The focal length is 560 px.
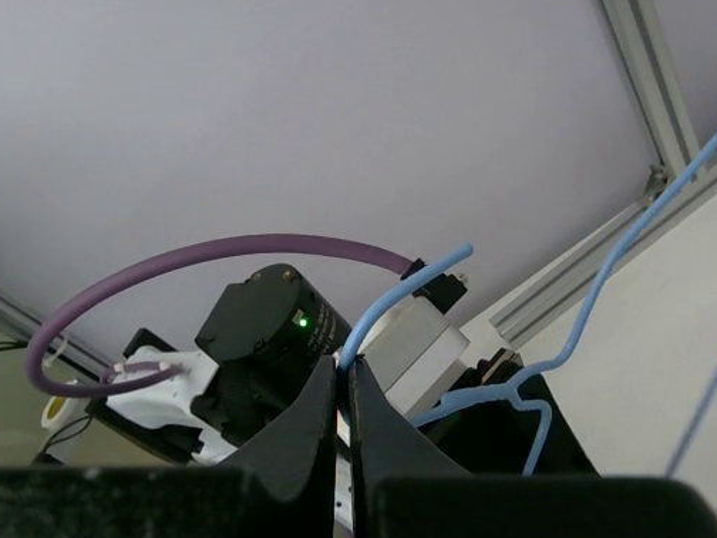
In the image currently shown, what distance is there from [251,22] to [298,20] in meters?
0.046

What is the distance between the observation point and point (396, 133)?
0.645 metres

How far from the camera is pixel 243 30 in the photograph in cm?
55.0

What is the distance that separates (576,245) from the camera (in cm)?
78.7

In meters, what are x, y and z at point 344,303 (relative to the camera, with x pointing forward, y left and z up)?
(0.752, 0.018, -0.047)

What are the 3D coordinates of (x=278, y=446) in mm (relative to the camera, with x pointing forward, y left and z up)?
(87, 13, -28)

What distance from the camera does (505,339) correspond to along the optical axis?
738 millimetres

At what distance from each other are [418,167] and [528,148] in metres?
0.144

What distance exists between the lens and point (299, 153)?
62.7 centimetres

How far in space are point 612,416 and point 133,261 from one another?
571mm

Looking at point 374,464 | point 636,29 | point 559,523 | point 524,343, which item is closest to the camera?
point 559,523

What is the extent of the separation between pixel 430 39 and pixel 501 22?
81 mm

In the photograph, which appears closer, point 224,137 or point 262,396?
point 262,396

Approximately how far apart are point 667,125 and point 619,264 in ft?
0.581

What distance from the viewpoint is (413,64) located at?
60.9 cm

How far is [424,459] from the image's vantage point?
8.2 cm

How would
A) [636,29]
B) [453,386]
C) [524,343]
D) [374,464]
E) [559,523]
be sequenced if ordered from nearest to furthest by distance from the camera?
[559,523] < [374,464] < [453,386] < [636,29] < [524,343]

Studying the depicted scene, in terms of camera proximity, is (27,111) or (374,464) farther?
(27,111)

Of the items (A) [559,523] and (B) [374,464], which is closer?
(A) [559,523]

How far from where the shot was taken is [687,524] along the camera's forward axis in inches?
1.27

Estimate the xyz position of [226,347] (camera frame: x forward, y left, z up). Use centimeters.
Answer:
(24.9, 5.9, -3.6)

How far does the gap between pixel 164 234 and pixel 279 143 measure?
169 millimetres

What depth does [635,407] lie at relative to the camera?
59.6cm
